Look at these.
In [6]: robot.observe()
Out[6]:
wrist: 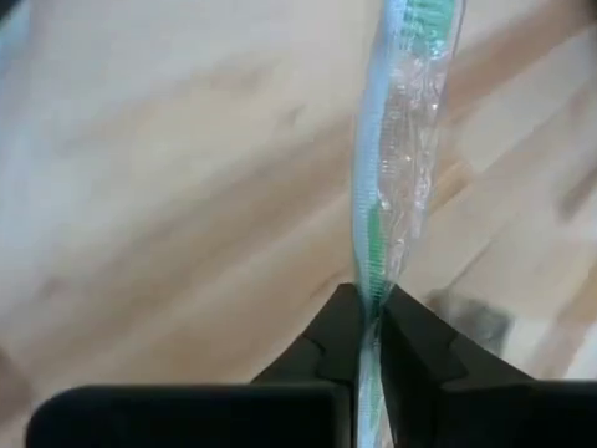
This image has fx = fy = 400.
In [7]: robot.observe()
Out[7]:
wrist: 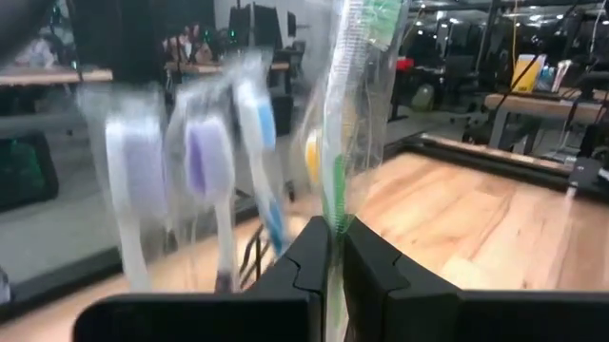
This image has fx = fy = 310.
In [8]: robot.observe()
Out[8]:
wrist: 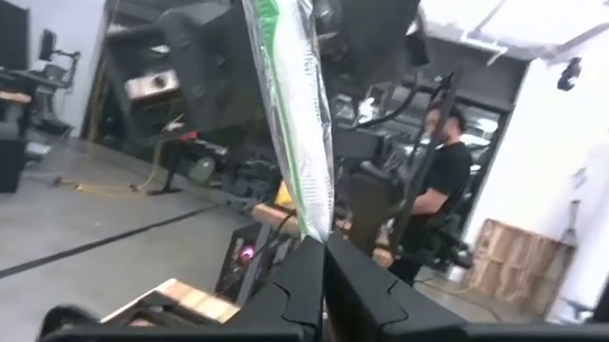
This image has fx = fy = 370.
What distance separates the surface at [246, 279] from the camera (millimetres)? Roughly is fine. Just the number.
2112
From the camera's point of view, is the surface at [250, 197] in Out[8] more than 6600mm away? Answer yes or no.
no
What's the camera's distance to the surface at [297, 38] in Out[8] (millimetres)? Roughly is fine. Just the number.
110
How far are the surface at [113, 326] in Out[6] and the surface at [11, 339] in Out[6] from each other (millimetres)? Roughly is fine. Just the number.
32
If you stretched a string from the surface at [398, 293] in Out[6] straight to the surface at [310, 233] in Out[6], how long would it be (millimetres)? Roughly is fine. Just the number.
116
